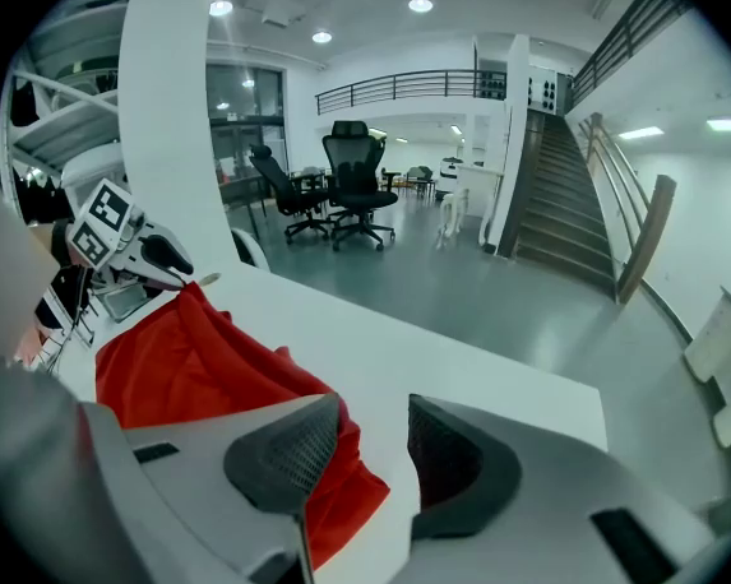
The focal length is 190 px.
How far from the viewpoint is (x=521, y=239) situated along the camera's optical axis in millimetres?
1597

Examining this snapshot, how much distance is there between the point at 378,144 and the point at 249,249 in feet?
5.453

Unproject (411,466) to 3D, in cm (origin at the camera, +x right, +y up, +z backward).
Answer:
(3.5, -13.9, -11.8)

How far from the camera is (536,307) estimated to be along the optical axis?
1011 millimetres

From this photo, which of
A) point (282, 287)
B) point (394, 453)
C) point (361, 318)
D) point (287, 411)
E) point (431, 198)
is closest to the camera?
point (287, 411)

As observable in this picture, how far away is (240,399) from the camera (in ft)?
0.500

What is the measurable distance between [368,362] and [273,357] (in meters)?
0.102

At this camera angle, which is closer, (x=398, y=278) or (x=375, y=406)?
(x=375, y=406)

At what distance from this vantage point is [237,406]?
15.0cm

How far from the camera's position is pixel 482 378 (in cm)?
17.7

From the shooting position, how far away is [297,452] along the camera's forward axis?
0.200 feet

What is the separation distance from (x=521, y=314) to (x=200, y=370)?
4.603 ft

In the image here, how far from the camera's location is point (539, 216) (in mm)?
1598

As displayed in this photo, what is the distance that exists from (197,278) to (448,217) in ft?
8.137

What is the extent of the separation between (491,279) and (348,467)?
60.94 inches

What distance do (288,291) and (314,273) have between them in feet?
3.767

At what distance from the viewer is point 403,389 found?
0.176m

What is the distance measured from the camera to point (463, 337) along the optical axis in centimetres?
88.0

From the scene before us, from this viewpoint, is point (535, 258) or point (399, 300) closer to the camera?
point (399, 300)

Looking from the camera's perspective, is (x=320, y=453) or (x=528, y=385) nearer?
(x=320, y=453)

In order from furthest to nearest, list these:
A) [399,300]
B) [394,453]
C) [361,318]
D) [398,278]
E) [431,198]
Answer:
[431,198] > [398,278] > [399,300] > [361,318] > [394,453]

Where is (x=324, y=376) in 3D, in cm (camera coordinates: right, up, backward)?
(-4.4, -9.0, -19.2)

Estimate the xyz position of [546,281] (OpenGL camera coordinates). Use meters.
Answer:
(1.548, 0.111, -1.264)
